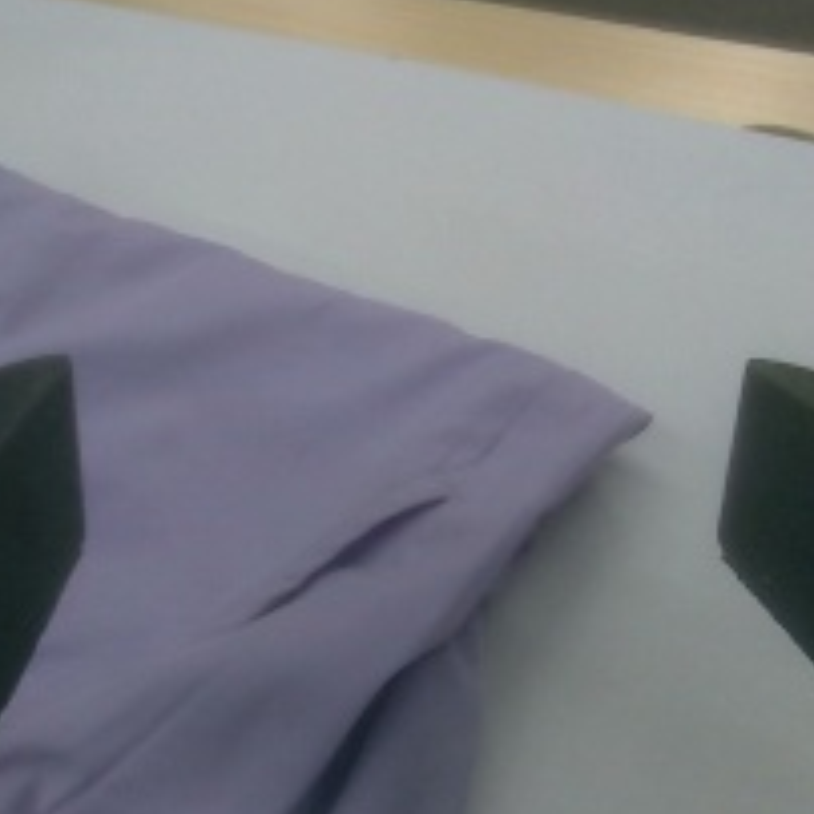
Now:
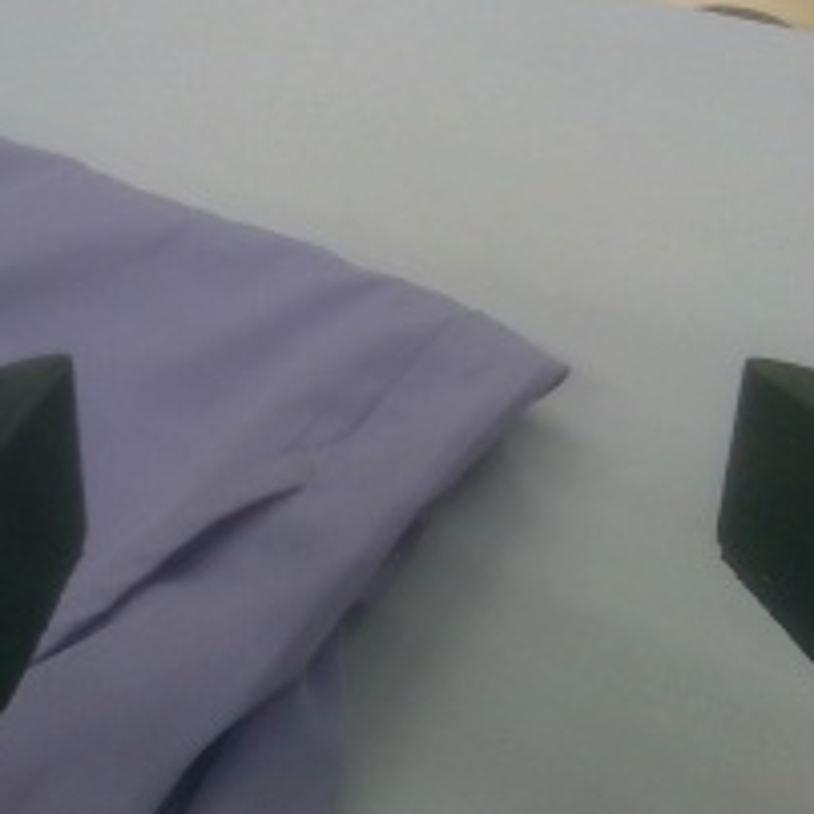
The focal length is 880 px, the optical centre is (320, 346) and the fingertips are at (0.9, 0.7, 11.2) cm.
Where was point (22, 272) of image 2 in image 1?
[198, 336]
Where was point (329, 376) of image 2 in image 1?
[458, 417]
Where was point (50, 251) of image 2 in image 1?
[220, 320]
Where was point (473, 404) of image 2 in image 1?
[577, 439]
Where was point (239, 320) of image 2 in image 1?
[378, 375]
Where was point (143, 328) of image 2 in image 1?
[298, 381]
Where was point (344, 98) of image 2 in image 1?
[449, 202]
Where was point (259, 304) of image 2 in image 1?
[394, 363]
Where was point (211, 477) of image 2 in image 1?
[372, 490]
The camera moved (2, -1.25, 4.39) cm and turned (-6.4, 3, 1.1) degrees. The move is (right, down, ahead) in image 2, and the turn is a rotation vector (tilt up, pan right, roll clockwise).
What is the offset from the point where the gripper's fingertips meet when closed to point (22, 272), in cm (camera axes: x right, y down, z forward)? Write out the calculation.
Same point in image 1: (198, 336)
Lens distortion: small
With the camera's turn undone = (198, 336) rotated by (6.4, -3, -1.1) degrees = (148, 239)
Disparity in x = 148 - 22 = 126 px
Pixels from centre = 148 - 320 = -172 px
Depth = (focal length * move right - pixels from centre * move ahead) / disparity = (880 * 2 - (-172) * 4.39) / 126 = (1760 - (-755.08)) / 126 = 2515.08 / 126 = 20.0 cm
Right of the camera = (x - centre x) * depth / focal length = (22 - 320) * 20.0 / 880 = -6.8 cm
Down from the camera = (y - centre y) * depth / focal length = (272 - 346) * 20.0 / 880 = -1.7 cm
Offset = (right, down, depth) - fingertips = (-6.8, -1.7, 20.0) - (0.9, 0.7, 11.2) = (-7.7, -2.4, 8.8) cm
Between the fingers? no
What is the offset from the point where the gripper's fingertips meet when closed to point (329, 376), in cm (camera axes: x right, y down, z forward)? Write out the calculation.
Same point in image 1: (458, 417)
Lens distortion: small
With the camera's turn undone = (458, 417) rotated by (6.4, -3, -1.1) degrees = (411, 316)
Disparity in x = 411 - 329 = 82 px
Pixels from centre = 411 - 320 = 91 px
Depth = (focal length * move right - pixels from centre * move ahead) / disparity = (880 * 2 - 91 * 4.39) / 82 = (1760 - 399.49) / 82 = 1360.51 / 82 = 16.6 cm
Right of the camera = (x - centre x) * depth / focal length = (329 - 320) * 16.6 / 880 = 0.2 cm
Down from the camera = (y - centre y) * depth / focal length = (376 - 346) * 16.6 / 880 = 0.6 cm
Offset = (right, down, depth) - fingertips = (0.2, 0.6, 16.6) - (0.9, 0.7, 11.2) = (-0.7, -0.1, 5.4) cm
Between the fingers? no
